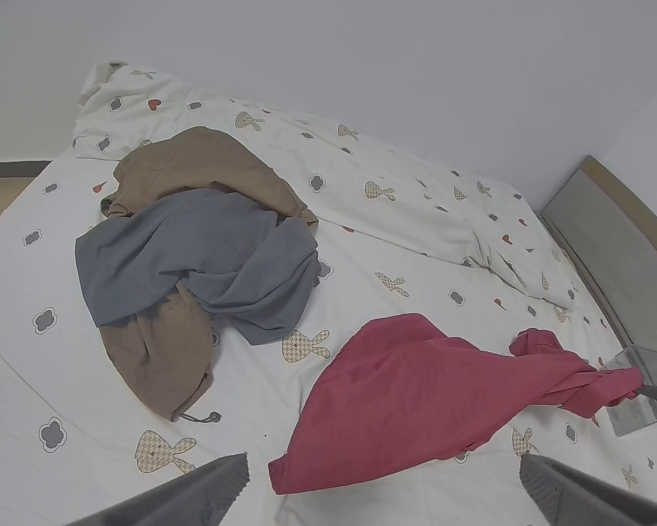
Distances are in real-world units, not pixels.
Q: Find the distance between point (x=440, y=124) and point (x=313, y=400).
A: 109.0 centimeters
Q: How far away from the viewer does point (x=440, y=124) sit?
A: 104.4 centimeters
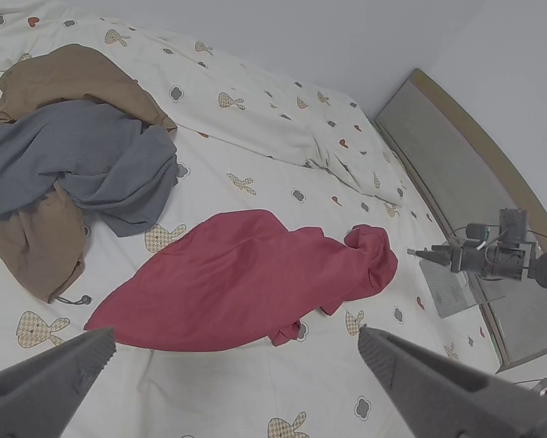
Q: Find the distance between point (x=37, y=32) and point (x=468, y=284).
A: 178.9 centimeters
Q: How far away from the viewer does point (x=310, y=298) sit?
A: 47.5 centimeters
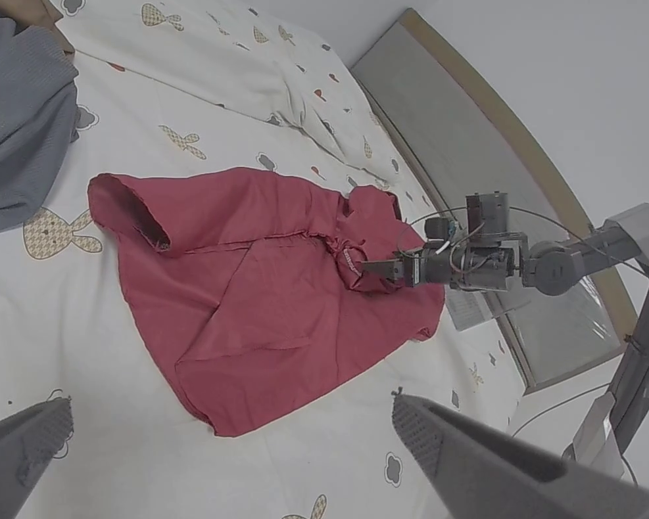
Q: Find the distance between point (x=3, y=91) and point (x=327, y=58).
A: 111.0 centimeters
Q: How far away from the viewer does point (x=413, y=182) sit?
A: 122.5 centimeters
